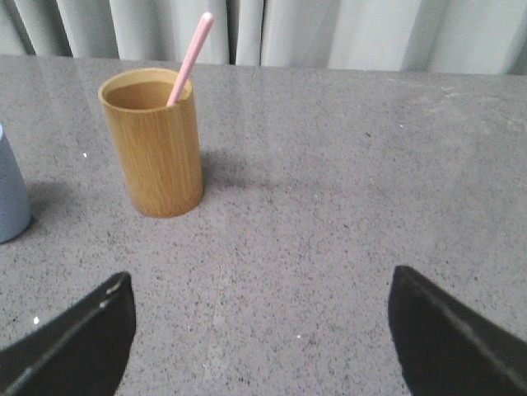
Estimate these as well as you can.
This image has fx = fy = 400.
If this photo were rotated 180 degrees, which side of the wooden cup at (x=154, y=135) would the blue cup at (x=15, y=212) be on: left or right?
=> right
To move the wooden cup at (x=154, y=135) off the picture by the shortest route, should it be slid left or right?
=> left
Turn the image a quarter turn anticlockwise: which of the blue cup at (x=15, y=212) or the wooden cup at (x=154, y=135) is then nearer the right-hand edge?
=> the blue cup
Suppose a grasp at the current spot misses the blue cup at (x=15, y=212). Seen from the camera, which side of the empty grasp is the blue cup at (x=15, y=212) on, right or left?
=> left
